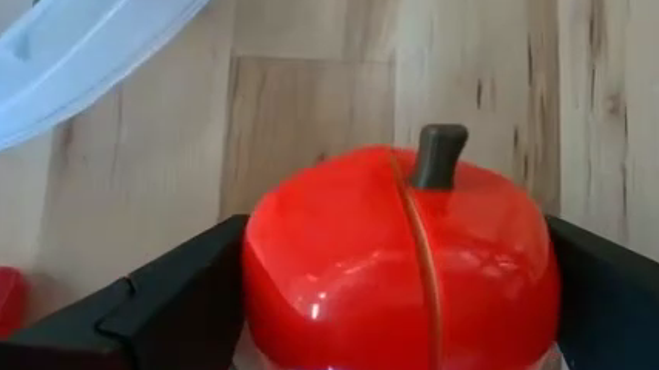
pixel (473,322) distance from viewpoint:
0.08 meters
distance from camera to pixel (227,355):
0.09 meters
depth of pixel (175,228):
0.13 meters
